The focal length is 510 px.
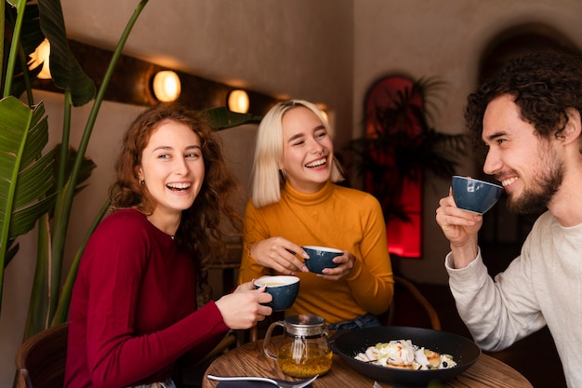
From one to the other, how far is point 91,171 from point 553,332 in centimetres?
198

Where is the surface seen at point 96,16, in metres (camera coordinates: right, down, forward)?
(-0.95, -0.87, 2.48)

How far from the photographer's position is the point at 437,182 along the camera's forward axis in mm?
5941

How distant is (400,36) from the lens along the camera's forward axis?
6.08m

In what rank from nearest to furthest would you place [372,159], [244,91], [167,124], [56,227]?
[167,124], [56,227], [244,91], [372,159]

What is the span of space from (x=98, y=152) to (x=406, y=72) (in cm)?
442

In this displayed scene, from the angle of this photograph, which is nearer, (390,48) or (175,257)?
(175,257)

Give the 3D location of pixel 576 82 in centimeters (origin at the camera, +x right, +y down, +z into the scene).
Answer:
(80, -31, 142)

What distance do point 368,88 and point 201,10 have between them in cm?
334

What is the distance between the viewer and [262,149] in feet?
7.13

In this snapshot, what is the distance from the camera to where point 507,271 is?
1634 mm

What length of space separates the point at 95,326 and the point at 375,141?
4685mm

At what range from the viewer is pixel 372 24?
246 inches

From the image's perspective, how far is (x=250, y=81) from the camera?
3990mm

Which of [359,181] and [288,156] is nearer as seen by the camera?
[288,156]

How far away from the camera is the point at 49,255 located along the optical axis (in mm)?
1922

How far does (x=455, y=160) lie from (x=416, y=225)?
911 millimetres

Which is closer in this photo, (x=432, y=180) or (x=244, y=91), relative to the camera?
(x=244, y=91)

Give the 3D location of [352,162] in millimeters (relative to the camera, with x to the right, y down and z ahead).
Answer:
(723, -370, 5934)

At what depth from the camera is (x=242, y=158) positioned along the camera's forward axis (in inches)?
152

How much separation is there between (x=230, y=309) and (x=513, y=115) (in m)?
0.95

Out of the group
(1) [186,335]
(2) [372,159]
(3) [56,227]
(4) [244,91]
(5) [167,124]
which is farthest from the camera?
(2) [372,159]

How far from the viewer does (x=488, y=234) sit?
7520mm
